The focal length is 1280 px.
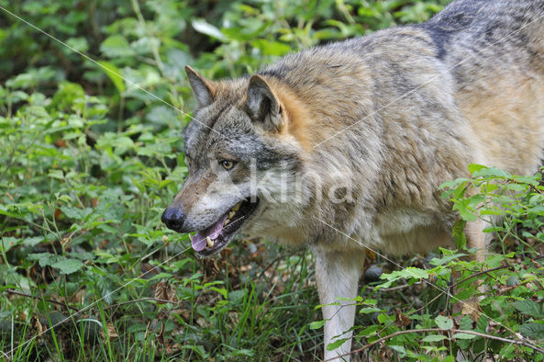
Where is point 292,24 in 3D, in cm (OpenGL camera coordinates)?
(27, 208, -1700)

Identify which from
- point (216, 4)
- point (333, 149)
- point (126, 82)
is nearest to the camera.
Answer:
point (333, 149)

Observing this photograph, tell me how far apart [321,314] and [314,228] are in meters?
1.25

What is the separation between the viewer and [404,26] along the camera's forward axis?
9.38 m

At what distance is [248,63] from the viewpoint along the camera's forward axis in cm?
1413

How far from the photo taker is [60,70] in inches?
704

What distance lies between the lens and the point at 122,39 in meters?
15.7

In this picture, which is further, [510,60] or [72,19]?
[72,19]

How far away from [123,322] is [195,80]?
1.71 m

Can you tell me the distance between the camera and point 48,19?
17.2 meters

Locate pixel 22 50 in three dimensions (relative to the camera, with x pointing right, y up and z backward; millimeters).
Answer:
(-3620, 1897, -18567)

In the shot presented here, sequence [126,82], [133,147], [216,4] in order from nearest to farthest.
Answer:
[133,147] < [126,82] < [216,4]

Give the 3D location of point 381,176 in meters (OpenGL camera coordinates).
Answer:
(0.68, 0.03, -8.01)

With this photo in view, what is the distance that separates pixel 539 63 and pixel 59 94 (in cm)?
583

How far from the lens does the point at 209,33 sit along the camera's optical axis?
14.7m

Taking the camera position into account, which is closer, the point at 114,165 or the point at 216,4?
the point at 114,165

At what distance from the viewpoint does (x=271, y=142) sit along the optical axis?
7633 mm

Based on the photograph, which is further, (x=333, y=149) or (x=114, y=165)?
(x=114, y=165)

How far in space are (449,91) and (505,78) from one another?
1.92ft

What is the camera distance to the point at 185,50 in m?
16.1

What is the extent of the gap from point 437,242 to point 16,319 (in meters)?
2.91

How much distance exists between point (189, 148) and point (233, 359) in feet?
4.57

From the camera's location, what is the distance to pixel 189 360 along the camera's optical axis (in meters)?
8.34
